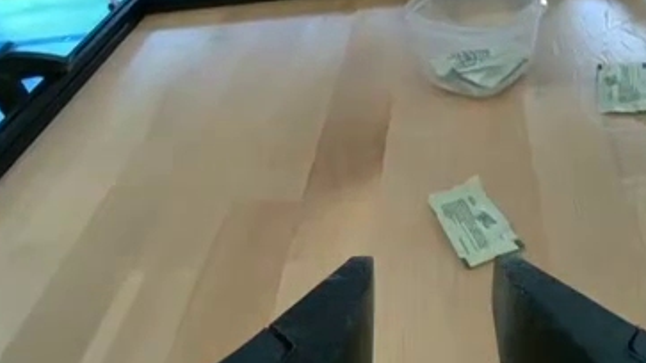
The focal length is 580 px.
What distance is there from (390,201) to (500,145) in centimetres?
8.5

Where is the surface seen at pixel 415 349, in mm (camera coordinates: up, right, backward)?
(-79, 44, -266)

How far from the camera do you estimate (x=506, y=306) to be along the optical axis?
94 mm

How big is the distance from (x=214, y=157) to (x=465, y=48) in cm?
19.4

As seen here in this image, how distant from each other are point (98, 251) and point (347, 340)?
1.089 feet

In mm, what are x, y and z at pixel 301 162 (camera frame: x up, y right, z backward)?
(13, -14, -398)

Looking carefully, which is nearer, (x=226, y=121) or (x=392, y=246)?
(x=392, y=246)

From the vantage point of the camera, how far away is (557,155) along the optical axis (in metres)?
0.35

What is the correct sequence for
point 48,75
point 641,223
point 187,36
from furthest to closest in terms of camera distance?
point 187,36
point 48,75
point 641,223

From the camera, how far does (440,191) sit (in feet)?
1.14

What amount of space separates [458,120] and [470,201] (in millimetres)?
85

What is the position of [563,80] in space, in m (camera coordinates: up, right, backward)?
(0.074, 0.176, -0.406)

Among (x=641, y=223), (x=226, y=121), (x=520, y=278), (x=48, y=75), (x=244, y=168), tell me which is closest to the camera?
(x=520, y=278)

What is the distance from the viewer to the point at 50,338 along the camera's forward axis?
32.3 cm

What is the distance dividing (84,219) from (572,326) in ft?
1.24

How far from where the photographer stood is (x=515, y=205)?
0.32m

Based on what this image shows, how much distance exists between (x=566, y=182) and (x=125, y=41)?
1.594 ft

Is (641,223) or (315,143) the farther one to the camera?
(315,143)

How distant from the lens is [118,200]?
1.338 ft

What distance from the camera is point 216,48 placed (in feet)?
1.87

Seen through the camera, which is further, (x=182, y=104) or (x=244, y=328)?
(x=182, y=104)

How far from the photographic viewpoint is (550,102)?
39.1 centimetres

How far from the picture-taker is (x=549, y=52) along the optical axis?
441 mm
